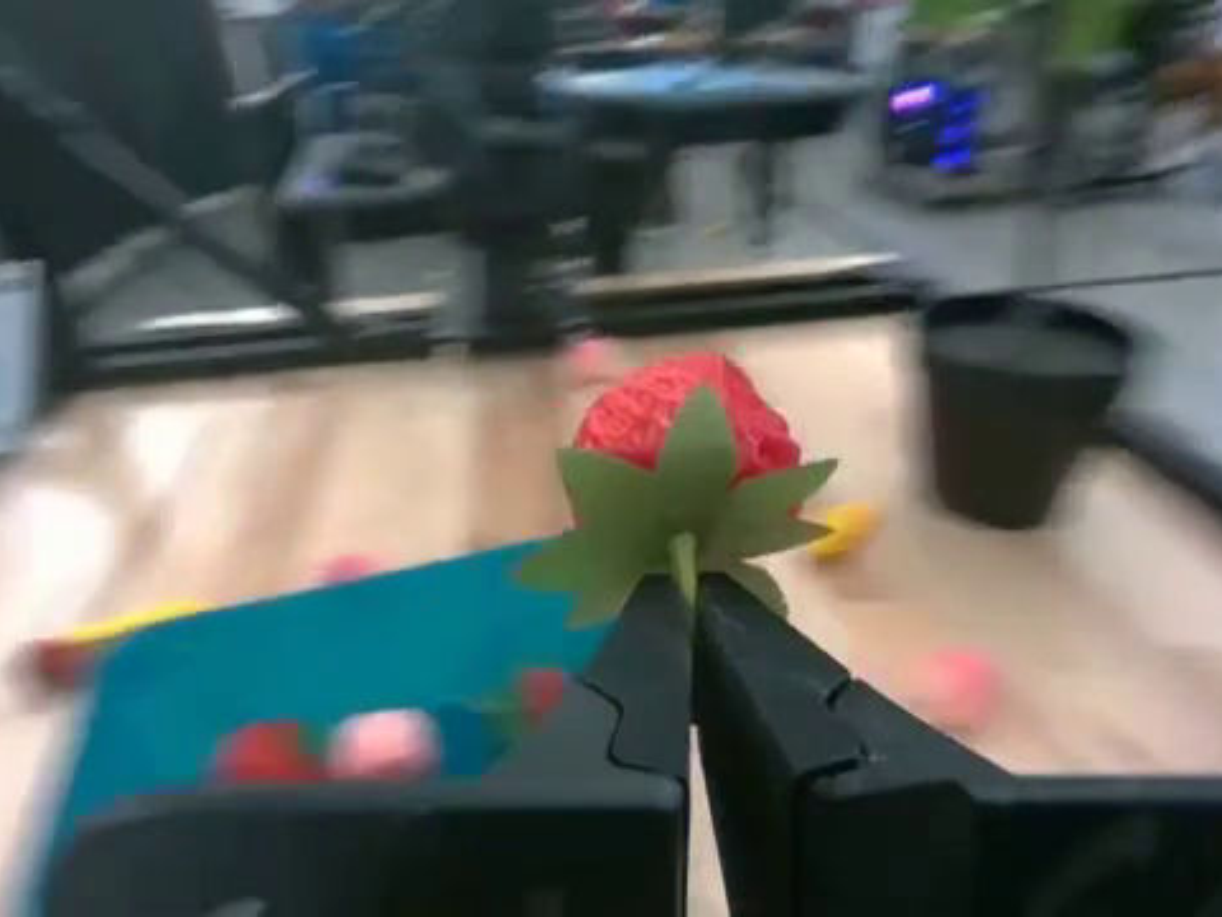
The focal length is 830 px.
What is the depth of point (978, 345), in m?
0.454
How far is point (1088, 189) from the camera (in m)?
4.264
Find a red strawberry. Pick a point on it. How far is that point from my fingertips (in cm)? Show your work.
Where the fingertips would meet: pixel (686, 602), depth ≈ 10.9 cm
Red strawberry: pixel (266, 755), depth ≈ 28.9 cm
Forward = object depth - fingertip depth = 28.9 - 10.9 = 18.0 cm
Right of the fingertips ≈ -13.0 cm
Down from the fingertips ≈ 8.5 cm
Distance = sqrt(forward^2 + right^2 + down^2) = sqrt(18.0^2 + (-13.0)^2 + 8.5^2) = 23.8 cm
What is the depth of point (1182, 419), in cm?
231.2
